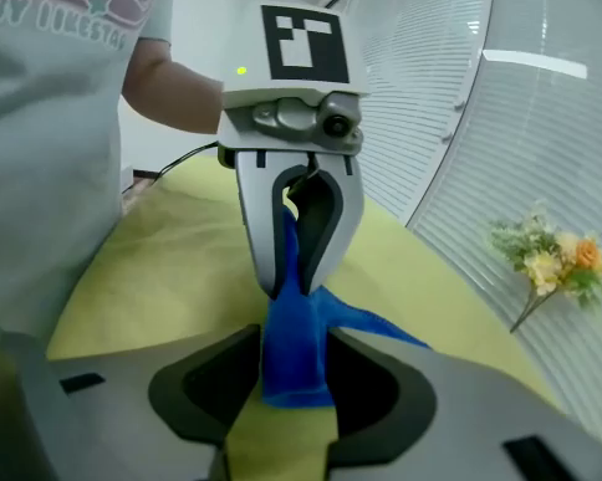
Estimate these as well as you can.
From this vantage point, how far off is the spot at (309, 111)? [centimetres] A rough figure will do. 10 centimetres
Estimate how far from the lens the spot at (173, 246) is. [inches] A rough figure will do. 7 inches
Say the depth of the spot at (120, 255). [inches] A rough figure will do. 5 inches
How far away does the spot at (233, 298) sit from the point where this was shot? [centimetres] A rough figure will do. 15 centimetres
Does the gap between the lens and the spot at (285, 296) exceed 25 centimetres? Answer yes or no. no
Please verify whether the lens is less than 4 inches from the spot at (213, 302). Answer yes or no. no
